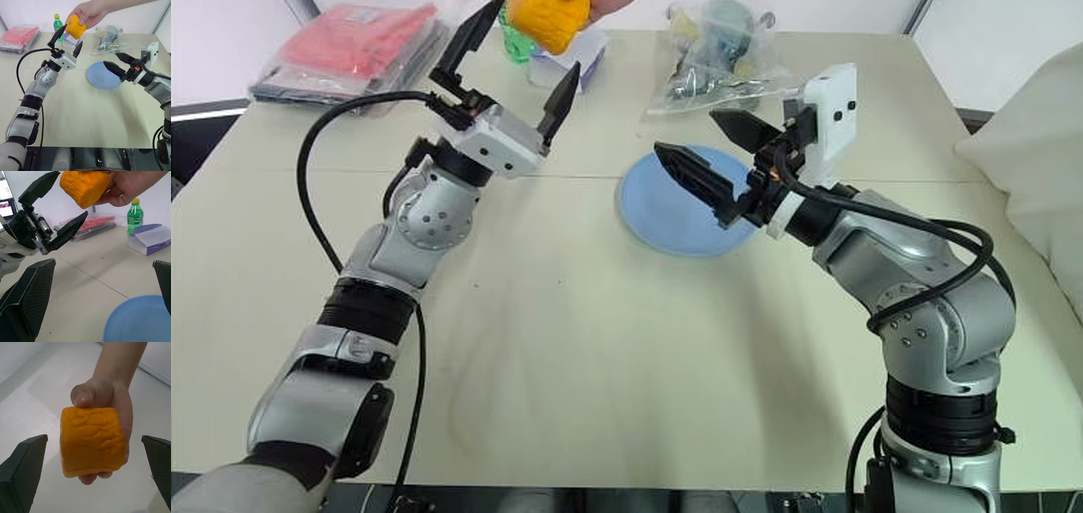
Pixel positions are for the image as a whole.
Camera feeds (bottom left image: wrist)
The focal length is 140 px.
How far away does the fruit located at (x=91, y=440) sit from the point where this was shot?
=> It's roughly 10.0 cm from the lens.
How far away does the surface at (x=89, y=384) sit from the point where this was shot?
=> It's roughly 14.6 cm from the lens.
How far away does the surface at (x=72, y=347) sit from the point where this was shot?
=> It's roughly 53.7 cm from the lens.
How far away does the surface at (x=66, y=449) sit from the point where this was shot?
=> It's roughly 10.0 cm from the lens.
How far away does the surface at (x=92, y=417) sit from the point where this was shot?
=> It's roughly 11.1 cm from the lens.
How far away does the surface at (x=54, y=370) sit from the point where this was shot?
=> It's roughly 51.5 cm from the lens.
